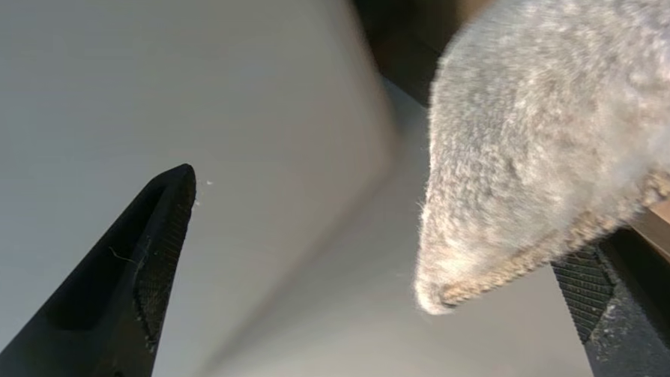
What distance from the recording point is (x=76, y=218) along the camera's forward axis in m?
0.33

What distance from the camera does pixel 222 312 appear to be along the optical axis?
2.125 ft

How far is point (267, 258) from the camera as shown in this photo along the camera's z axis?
2.042 ft

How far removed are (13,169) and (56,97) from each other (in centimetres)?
5.1

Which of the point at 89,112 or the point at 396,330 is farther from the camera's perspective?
the point at 396,330

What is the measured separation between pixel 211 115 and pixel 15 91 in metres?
0.14

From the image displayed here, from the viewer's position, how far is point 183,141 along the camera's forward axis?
1.155 feet

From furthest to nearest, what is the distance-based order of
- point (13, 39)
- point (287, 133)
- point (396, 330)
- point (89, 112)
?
point (396, 330) > point (287, 133) > point (89, 112) > point (13, 39)

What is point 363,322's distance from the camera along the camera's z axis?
684 millimetres

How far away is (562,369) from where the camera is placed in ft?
1.99

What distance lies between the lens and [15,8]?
0.21m

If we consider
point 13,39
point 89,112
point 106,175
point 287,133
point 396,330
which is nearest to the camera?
point 13,39

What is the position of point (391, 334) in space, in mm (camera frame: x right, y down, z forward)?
(78, 205, 669)

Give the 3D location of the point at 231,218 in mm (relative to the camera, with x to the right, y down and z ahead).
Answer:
(-105, 31, 482)

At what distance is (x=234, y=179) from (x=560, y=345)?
466mm

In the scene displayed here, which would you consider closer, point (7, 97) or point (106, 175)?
point (7, 97)

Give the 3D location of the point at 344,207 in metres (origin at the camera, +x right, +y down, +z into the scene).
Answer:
(0.012, 0.028, 0.694)

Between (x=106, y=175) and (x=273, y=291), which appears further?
(x=273, y=291)

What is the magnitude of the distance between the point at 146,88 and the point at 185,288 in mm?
288

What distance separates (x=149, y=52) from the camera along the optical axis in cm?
27.8

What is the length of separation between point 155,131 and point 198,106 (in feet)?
0.11

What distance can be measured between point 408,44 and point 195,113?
19.79 inches

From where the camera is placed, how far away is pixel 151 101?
1.000 feet
